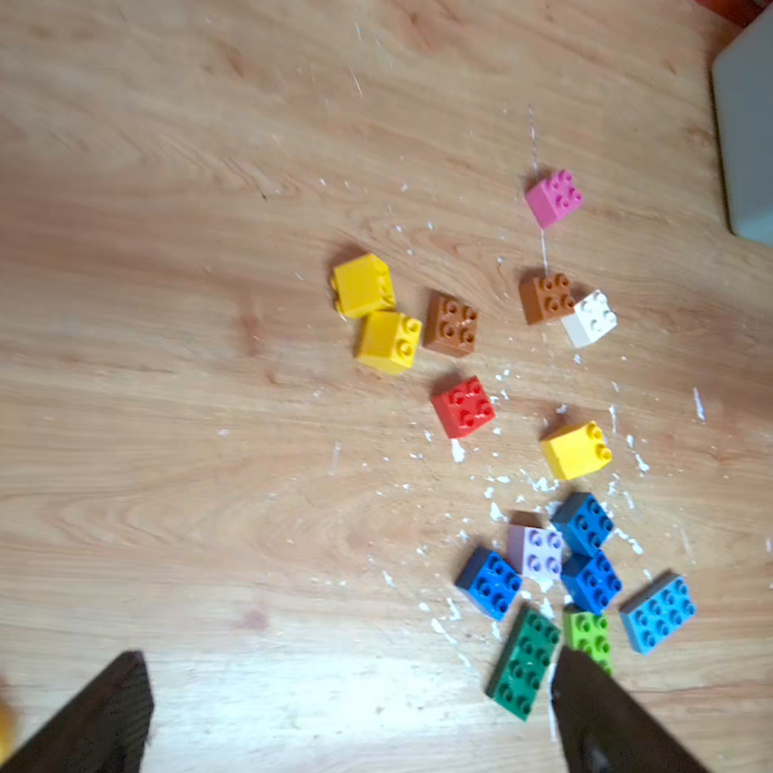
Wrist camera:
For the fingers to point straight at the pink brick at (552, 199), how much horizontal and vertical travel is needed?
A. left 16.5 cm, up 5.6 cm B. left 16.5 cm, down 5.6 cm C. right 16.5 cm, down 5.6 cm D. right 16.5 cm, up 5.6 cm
D
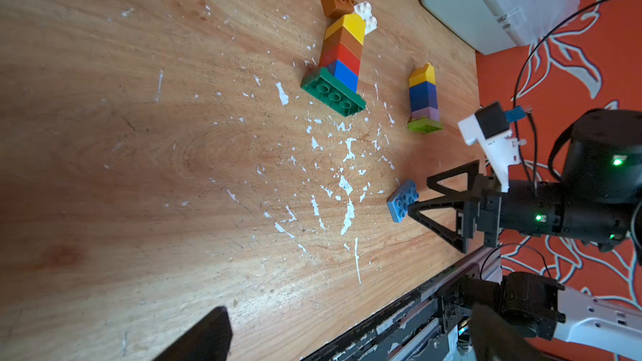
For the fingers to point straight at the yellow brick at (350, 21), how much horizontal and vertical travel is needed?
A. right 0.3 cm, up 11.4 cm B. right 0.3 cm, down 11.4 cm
A
